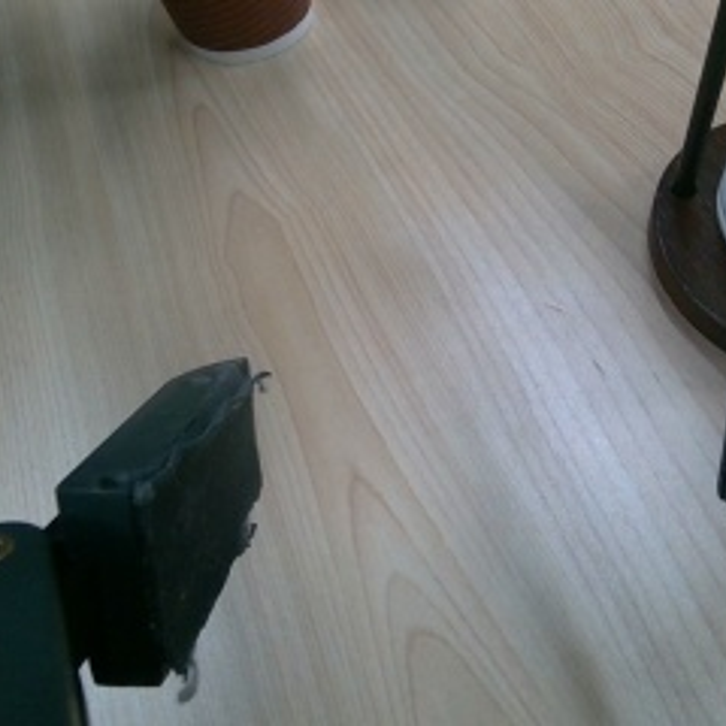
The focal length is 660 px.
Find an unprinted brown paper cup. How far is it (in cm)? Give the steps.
Position in the image: (237, 31)
Endpoints: (179, 31), (304, 31)
Apparent span = 304 - 179 = 125 px
Physical span ≈ 5.4 cm
Distance = focal length · physical span / apparent span = 660 · 5.4 / 125 = 28.5 cm
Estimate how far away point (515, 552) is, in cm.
17.6
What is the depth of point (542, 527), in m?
0.179
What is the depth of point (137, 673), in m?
0.068
